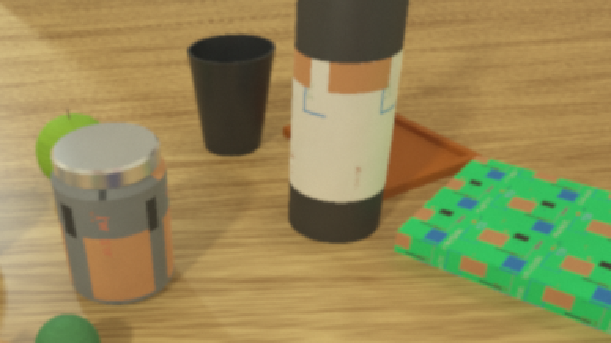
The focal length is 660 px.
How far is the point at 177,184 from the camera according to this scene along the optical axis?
617 millimetres

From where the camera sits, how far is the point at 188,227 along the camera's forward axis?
55.6 centimetres

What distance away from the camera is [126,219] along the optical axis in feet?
1.393

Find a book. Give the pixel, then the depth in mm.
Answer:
[603, 261], 508 mm

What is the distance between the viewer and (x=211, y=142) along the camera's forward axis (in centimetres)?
66.5

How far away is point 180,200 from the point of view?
0.593 metres

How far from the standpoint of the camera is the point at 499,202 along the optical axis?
0.573m

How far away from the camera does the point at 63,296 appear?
0.467 metres

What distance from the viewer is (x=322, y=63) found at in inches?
18.75

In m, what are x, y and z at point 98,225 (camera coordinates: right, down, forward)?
(-0.137, 0.035, 0.421)
